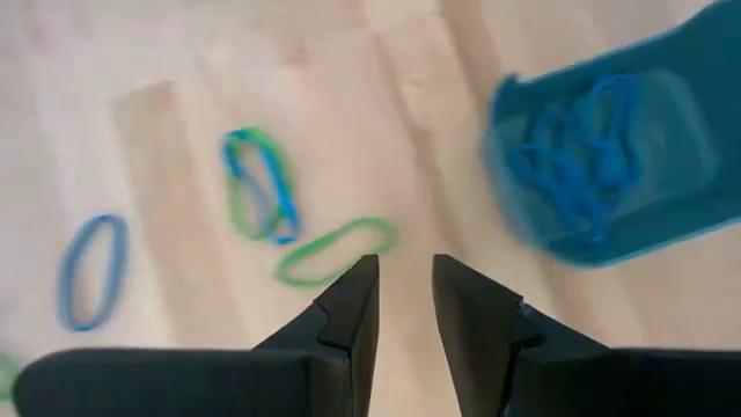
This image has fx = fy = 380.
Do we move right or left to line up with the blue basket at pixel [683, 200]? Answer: right
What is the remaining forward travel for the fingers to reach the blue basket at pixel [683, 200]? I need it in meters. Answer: 0.112
